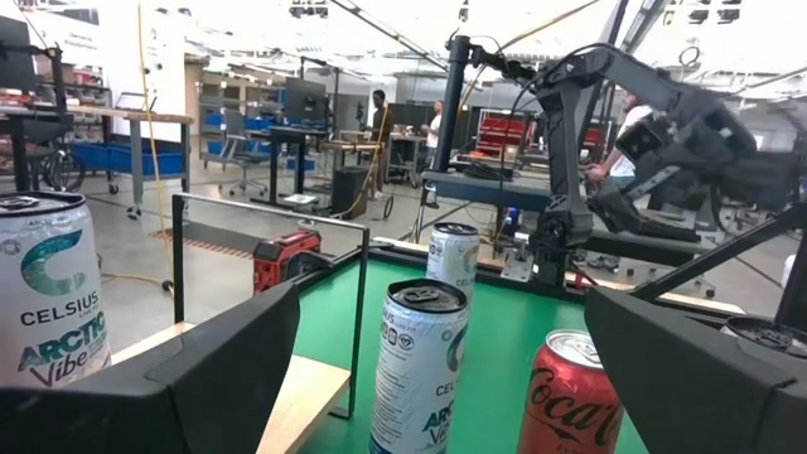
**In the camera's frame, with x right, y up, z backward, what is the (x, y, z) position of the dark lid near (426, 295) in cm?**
(1.3, -4.2, -26.7)

